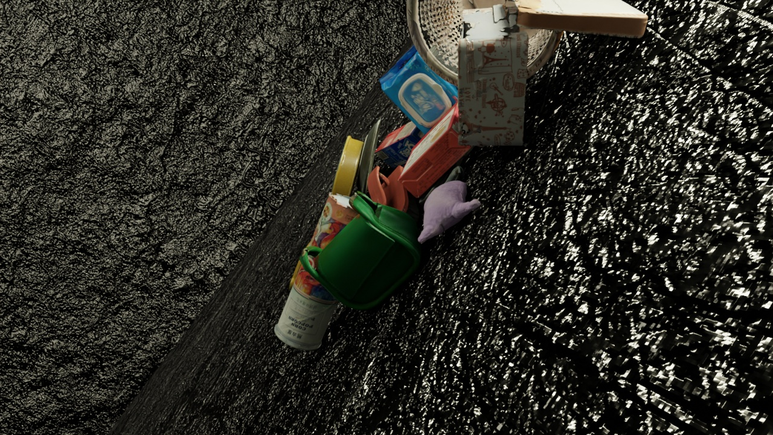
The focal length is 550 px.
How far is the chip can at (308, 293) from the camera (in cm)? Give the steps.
Opposite edges: (348, 196), (295, 348)
True span parallel to the image plane ≈ 22.4 cm
Apparent span = √((348 - 295)² + (348 - 196)²) = 161 px
Depth = focal length × true span / apparent span = 550 × 22.4 / 161 = 76.5 cm
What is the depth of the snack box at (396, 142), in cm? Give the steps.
Opposite edges: (415, 125), (384, 162)
True span parallel to the image plane ≈ 9.2 cm
Apparent span = √((415 - 384)² + (162 - 125)²) = 48 px
Depth = focal length × true span / apparent span = 550 × 9.2 / 48 = 105.4 cm
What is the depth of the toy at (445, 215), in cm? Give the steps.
Opposite edges: (418, 241), (476, 199)
True span parallel to the image plane ≈ 8.7 cm
Apparent span = √((476 - 418)² + (241 - 199)²) = 72 px
Depth = focal length × true span / apparent span = 550 × 8.7 / 72 = 66.5 cm
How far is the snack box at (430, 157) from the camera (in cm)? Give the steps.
Opposite edges: (458, 117), (399, 179)
True span parallel to the image plane ≈ 12.7 cm
Apparent span = √((458 - 399)² + (179 - 117)²) = 86 px
Depth = focal length × true span / apparent span = 550 × 12.7 / 86 = 81.2 cm
